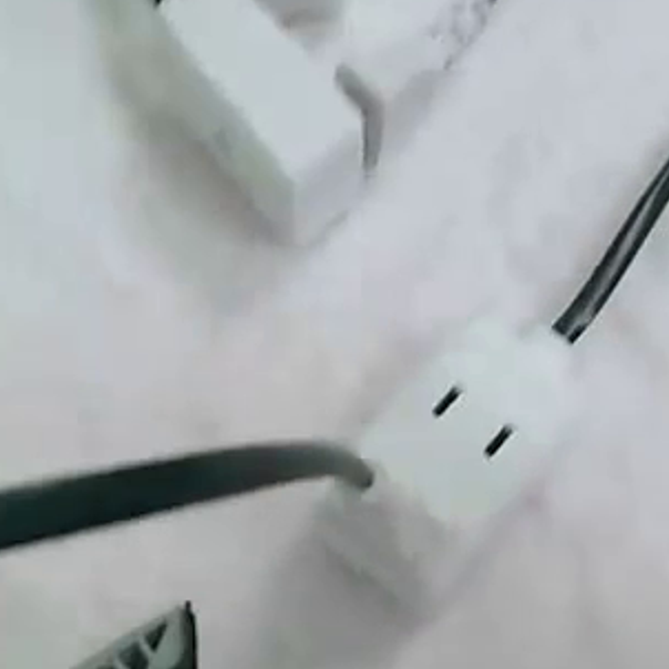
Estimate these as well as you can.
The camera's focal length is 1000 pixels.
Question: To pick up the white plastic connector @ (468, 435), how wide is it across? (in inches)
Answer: Approximately 1.2in

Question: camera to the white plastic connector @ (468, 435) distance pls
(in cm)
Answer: Approximately 18.0cm

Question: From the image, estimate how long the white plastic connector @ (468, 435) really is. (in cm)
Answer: Approximately 5.8cm

